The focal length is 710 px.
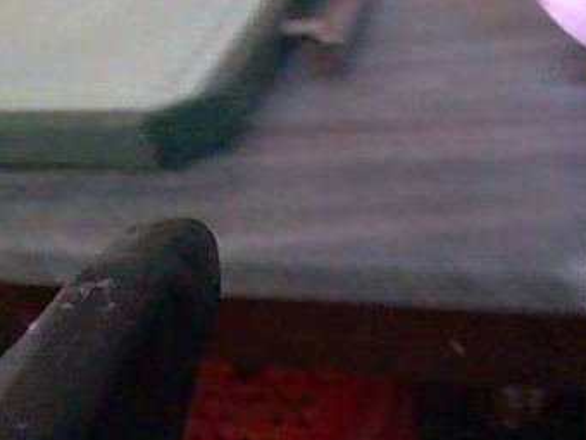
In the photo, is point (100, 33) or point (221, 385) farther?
point (221, 385)

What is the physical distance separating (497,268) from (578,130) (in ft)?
0.273

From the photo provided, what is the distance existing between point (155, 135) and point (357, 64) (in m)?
0.109

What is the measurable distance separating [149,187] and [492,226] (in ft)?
0.411

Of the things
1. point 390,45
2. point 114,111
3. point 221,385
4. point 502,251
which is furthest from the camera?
point 221,385

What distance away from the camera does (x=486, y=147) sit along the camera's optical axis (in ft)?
0.848

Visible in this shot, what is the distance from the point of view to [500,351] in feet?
0.709

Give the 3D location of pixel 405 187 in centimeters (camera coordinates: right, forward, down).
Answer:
(4.0, 24.7, -1.1)

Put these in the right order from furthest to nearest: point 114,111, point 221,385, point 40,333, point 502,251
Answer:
point 221,385
point 114,111
point 502,251
point 40,333

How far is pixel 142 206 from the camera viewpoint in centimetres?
25.9

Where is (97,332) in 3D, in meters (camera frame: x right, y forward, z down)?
(-0.019, 0.070, 0.011)

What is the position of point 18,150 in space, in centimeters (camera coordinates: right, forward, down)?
(-10.5, 27.9, -2.6)

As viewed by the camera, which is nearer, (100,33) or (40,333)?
(40,333)

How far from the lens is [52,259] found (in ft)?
0.814

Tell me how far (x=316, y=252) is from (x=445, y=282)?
0.141 ft

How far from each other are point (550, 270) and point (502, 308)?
19mm

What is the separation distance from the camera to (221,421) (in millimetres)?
485

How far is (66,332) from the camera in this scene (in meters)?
0.070

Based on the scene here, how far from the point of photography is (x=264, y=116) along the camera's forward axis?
29.7cm

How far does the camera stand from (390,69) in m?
0.316

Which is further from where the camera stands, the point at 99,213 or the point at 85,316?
the point at 99,213

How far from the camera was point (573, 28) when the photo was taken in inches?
10.36

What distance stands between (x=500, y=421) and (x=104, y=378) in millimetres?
962
